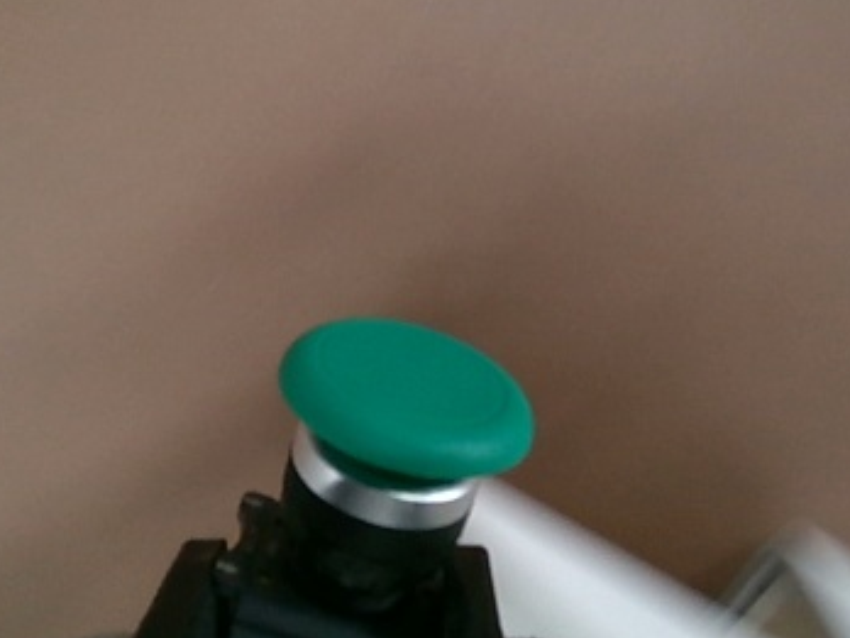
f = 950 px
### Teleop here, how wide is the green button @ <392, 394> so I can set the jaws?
Close to 4.0cm.

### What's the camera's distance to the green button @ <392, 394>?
Depth: 14.3cm.

